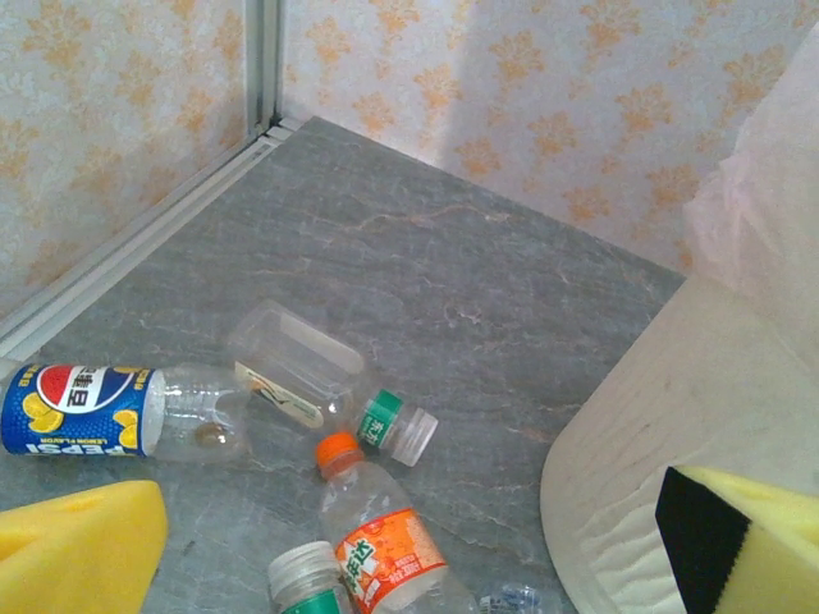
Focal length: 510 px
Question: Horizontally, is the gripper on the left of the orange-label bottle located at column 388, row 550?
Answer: no

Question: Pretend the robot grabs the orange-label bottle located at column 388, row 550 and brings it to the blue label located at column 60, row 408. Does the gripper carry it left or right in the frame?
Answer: left

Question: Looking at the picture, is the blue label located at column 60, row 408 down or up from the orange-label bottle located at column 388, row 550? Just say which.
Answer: up

